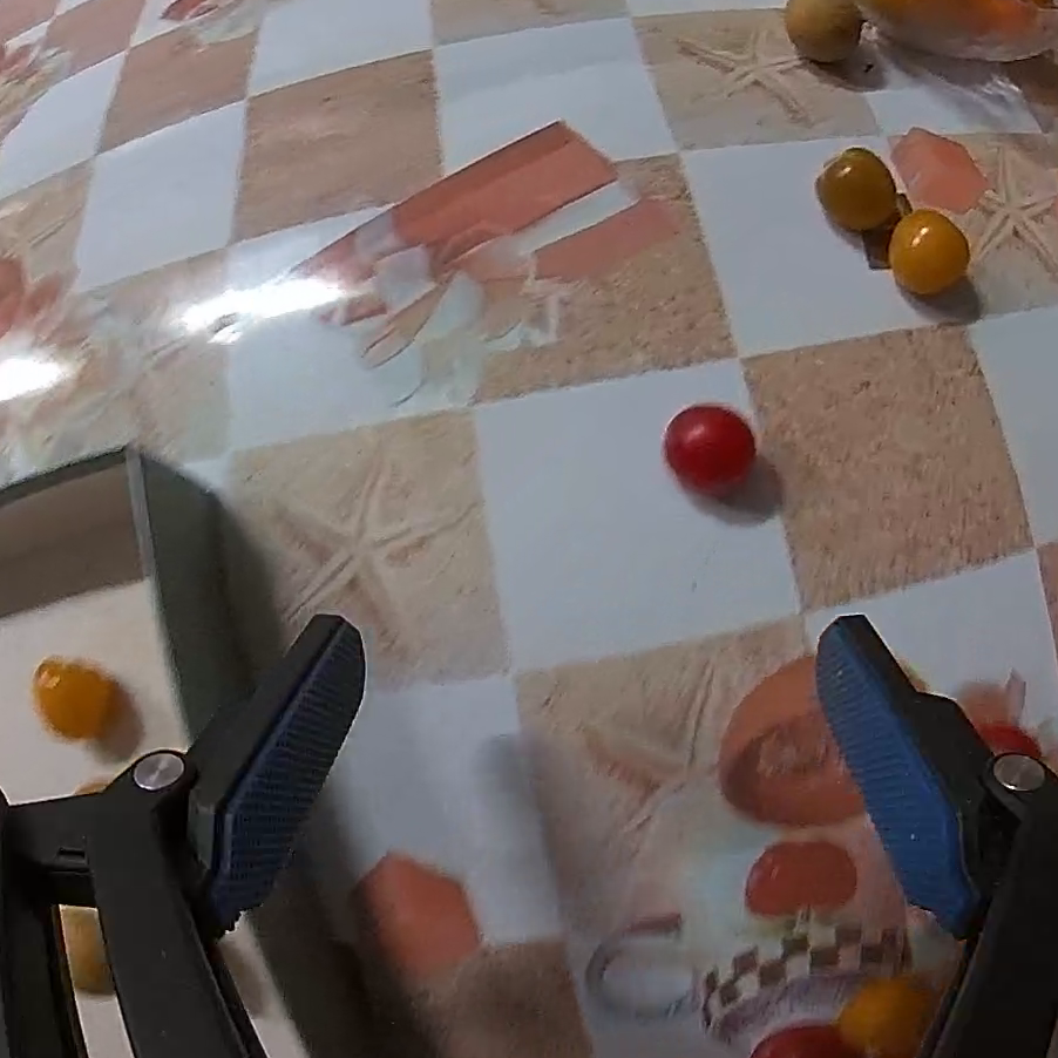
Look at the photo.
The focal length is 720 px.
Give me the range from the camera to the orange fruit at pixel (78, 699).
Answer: Somewhere near 5.3 inches.
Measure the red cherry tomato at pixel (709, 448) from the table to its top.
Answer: It stands 0.6 inches high.
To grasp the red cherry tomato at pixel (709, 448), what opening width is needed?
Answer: 0.7 inches or so.
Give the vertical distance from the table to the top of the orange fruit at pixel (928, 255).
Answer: It reaches 0.7 inches.
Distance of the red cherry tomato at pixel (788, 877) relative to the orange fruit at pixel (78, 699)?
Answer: Close to 6.7 inches.
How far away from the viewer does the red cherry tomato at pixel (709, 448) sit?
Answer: I'd estimate 5.9 inches.
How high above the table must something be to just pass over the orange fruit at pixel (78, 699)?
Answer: It reaches 0.8 inches.
